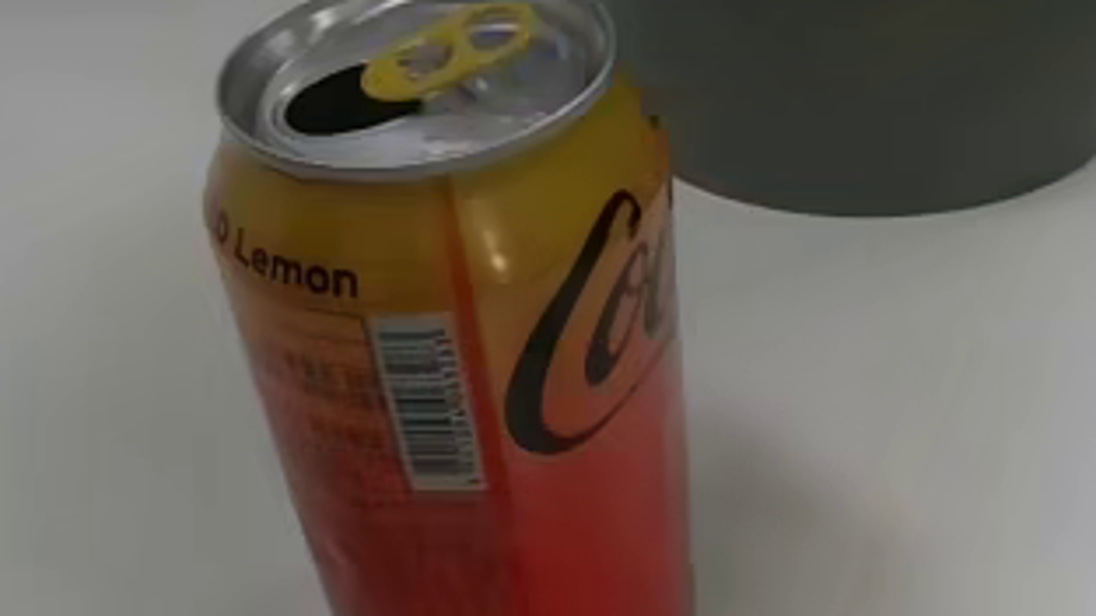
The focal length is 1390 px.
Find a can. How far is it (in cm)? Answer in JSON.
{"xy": [460, 358], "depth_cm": 17.9}
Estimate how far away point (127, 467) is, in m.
0.311
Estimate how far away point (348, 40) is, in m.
0.195
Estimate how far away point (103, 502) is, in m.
0.302
